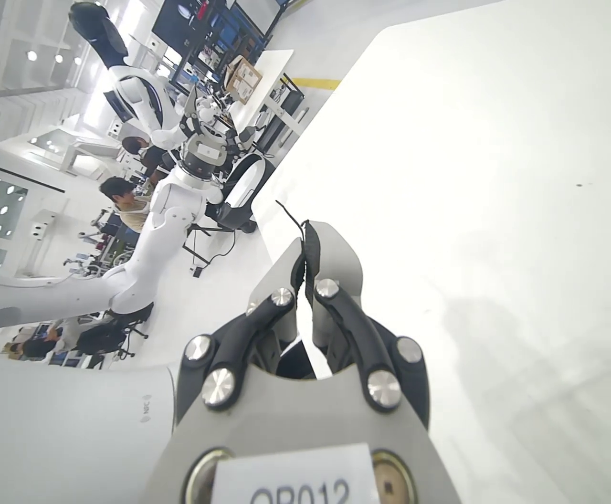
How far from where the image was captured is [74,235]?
3924mm

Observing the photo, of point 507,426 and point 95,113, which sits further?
point 95,113

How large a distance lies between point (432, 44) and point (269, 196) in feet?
1.525

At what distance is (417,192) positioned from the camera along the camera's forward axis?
0.307 m

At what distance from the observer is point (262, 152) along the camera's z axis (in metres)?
2.346

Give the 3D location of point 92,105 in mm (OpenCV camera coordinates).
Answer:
(-4203, -2637, 4065)

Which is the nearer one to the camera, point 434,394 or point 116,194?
point 434,394

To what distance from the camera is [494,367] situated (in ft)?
0.634

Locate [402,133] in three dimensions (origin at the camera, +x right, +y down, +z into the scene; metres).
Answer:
(0.159, -0.184, 0.365)

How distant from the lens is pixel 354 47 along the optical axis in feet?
5.977

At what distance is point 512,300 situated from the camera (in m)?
0.202

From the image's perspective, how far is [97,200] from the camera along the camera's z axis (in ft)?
13.483

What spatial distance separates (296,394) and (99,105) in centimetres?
637.4

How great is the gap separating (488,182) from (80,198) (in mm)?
5891

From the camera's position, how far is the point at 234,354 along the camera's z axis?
67 millimetres

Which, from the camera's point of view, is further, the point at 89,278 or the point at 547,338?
the point at 89,278

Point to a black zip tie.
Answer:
[289,214]
